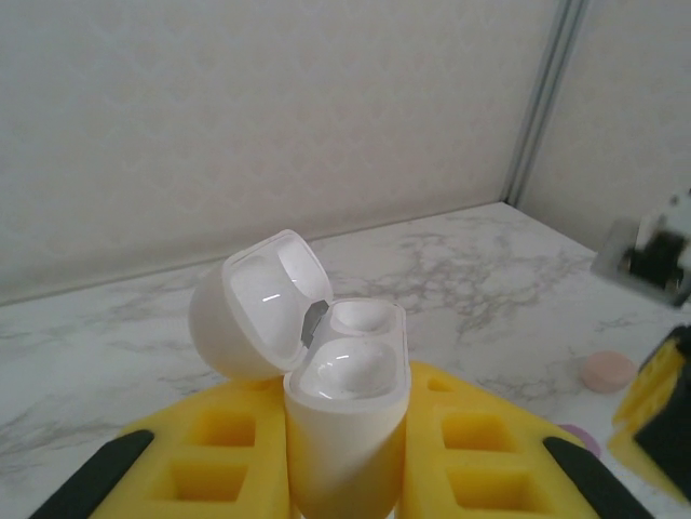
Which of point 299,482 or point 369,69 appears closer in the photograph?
point 299,482

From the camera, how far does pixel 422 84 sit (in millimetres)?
660

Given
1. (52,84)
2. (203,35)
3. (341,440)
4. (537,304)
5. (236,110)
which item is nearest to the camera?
(341,440)

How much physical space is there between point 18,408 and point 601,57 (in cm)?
94.4

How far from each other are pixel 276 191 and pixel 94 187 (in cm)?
23.8

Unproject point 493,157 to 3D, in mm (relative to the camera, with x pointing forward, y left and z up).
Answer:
(848, -304, 204)

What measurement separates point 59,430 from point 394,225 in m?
0.550

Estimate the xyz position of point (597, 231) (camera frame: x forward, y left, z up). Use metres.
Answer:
(0.788, -0.479, 0.050)

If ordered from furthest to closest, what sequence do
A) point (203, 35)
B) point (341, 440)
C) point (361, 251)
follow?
1. point (361, 251)
2. point (203, 35)
3. point (341, 440)

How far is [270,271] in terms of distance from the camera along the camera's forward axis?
3.27 inches

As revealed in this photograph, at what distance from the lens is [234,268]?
0.070 meters

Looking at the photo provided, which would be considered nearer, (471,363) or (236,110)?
(471,363)

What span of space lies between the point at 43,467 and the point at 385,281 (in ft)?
1.373

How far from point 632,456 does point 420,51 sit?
1.921 ft

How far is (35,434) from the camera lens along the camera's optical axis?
0.355 m

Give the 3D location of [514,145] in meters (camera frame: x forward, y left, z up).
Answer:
(0.860, -0.351, 0.232)

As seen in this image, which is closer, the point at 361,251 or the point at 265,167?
the point at 265,167

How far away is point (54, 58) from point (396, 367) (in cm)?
50.0

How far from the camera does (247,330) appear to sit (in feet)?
0.203

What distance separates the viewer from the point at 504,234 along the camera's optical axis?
0.754 meters

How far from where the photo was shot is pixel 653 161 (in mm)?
685

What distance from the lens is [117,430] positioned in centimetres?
36.5

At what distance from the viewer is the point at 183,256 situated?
60.4 cm
